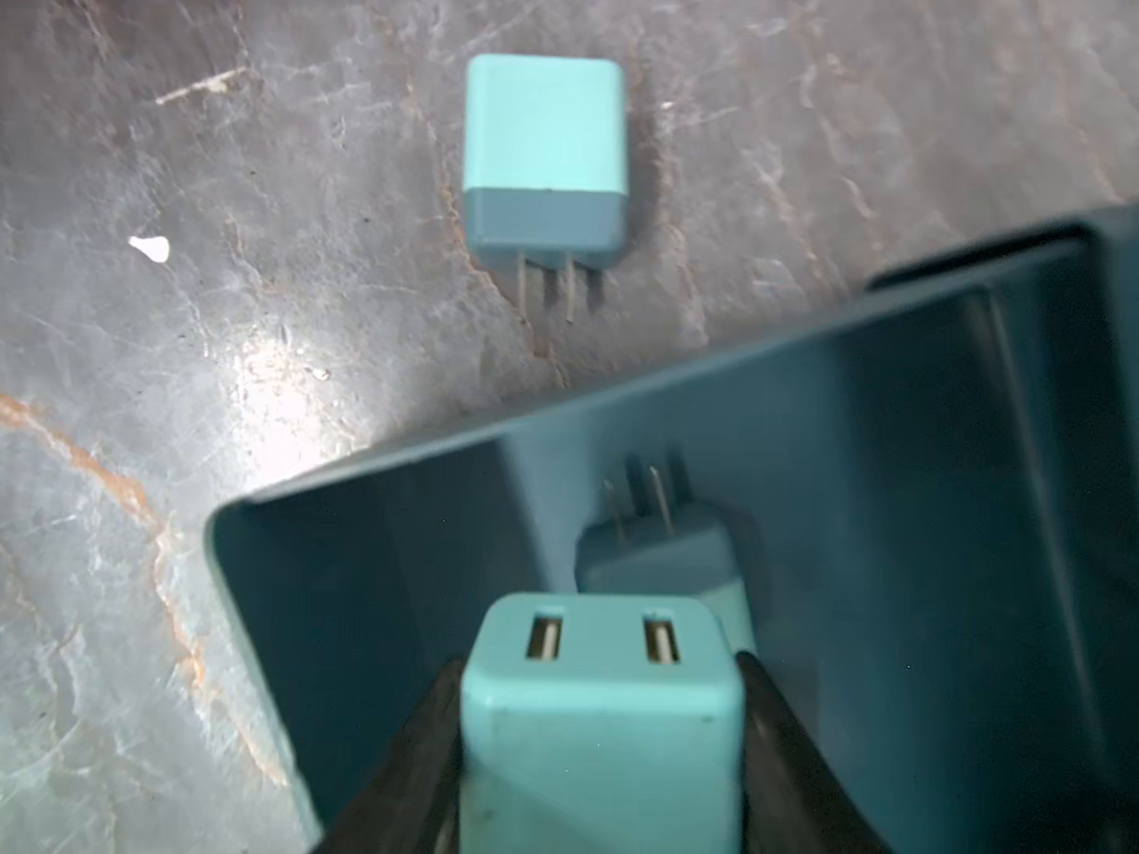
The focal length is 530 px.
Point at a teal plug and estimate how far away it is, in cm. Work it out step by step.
Pixel: (599, 685)
Endpoints: (462, 723), (743, 727)
Size in the image = sqrt((743 - 462)^2 + (727 - 723)^2) = 281 px
Real size ≈ 3.9 cm
Distance from the camera = focal length * real size / size in the image = 530 * 3.9 / 281 = 7.4 cm
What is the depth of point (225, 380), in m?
0.150
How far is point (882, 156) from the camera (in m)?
0.164
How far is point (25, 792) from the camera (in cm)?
14.9
